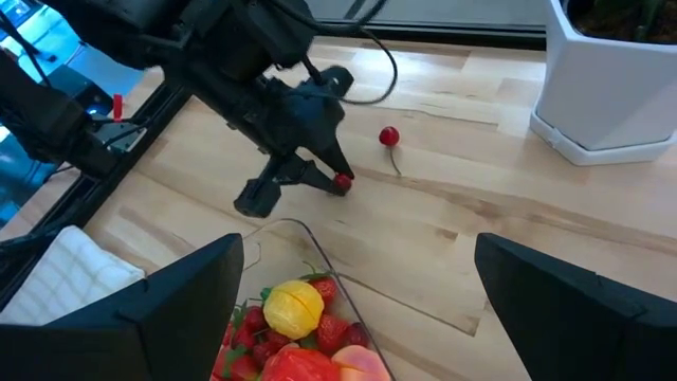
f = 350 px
Looking at the wrist camera feed, what's the up/down separation between the produce @ (294, 303) and the gripper's pointing line? 0.141 m down
Lining up with the red fruit @ (332, 328) — what's the left/right and up/down move for the gripper? 0.015 m left; 0.173 m down
Identify whether the produce @ (294, 303) is left or right of the gripper in the image. left
How far forward of the tool tip is the produce @ (294, 303), along the tool axis? approx. 0.146 m
